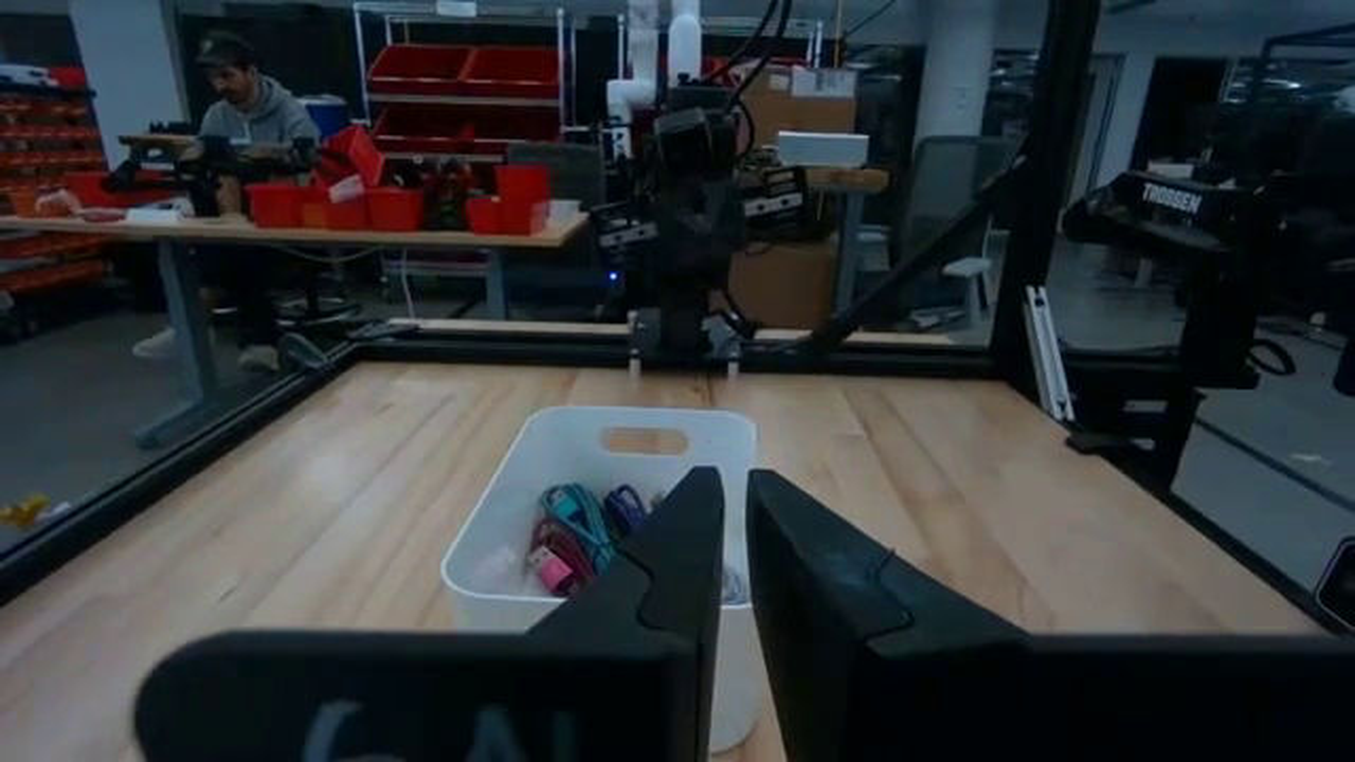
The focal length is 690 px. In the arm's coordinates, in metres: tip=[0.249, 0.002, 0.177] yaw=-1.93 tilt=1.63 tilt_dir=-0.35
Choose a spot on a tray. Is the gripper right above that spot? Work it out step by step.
Tray: at (498, 553)
Where the gripper would land: below the picture
Error right in the picture ≈ -0.103 m
Error up in the picture ≈ 0.219 m
Picture right, in the arm's axes = (cos(yaw), sin(yaw)) = (cos(-1.93), sin(-1.93)) = (-0.352, -0.936)
Picture up, in the arm's axes = (-sin(yaw), cos(yaw)) = (0.936, -0.352)
Move = error right × picture right + error up × picture up = -0.103 × (-0.352, -0.936) + 0.219 × (0.936, -0.352) = (0.241, 0.019) m
Goal = tip + move = (0.249, 0.002) + (0.241, 0.019) = (0.490, 0.021) m
Distance to move = √(0.241² + 0.019²) = 0.242 m
Lined up (within 0.02 m)? 0.242 ≥ 0.02, so no
